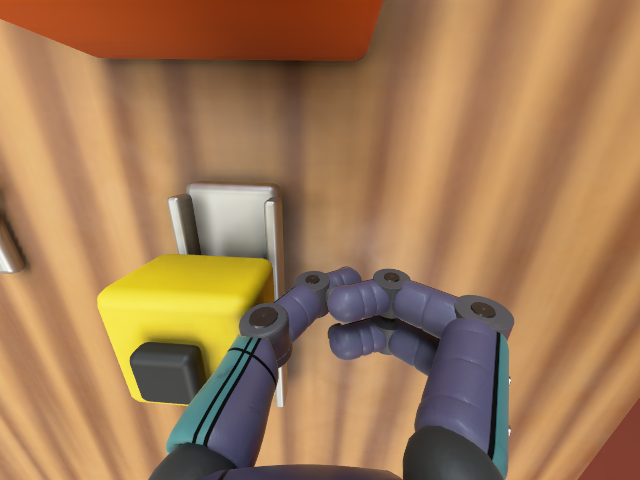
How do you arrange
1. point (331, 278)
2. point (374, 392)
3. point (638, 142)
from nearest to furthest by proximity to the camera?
1. point (331, 278)
2. point (638, 142)
3. point (374, 392)

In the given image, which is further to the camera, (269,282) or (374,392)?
(374,392)

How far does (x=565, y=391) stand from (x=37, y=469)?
1.580 ft

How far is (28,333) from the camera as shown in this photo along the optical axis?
16.7cm

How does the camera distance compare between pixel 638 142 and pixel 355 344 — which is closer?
pixel 355 344

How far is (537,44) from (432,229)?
8.3 cm

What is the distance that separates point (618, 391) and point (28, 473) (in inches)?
20.85

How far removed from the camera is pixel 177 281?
0.08 metres

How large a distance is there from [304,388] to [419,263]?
12.5 centimetres

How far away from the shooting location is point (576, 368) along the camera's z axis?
14.8 centimetres

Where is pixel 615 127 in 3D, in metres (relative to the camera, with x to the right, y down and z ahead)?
(0.129, -0.049, 0.100)

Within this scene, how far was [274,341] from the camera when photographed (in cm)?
6.0

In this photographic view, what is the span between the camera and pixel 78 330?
16.3 centimetres

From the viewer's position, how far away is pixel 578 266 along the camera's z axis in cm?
12.4

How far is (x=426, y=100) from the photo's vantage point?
0.10 meters

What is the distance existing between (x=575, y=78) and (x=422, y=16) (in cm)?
6.9

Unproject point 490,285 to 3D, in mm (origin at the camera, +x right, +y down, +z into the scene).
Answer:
(97, 26, 131)

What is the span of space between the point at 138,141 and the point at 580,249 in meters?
0.23

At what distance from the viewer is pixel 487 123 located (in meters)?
0.10

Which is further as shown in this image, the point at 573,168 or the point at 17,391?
the point at 17,391

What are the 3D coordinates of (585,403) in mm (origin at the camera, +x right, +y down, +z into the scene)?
(183, 112, 158)

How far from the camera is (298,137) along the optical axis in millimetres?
110

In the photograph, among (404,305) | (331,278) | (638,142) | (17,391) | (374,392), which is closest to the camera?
(404,305)
